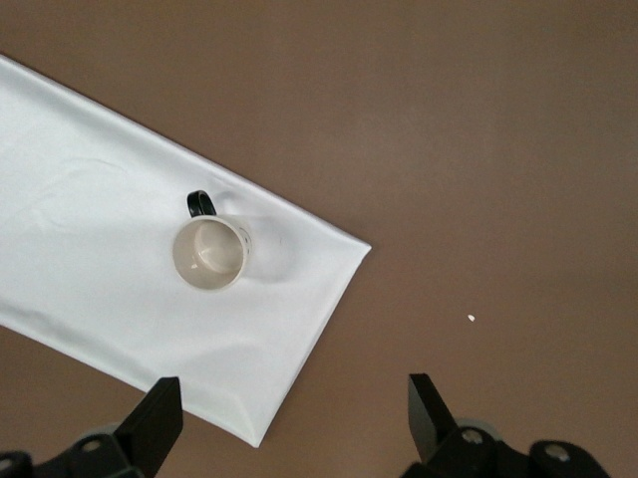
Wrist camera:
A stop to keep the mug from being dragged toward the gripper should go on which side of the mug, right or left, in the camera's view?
right
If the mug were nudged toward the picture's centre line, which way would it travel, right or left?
right
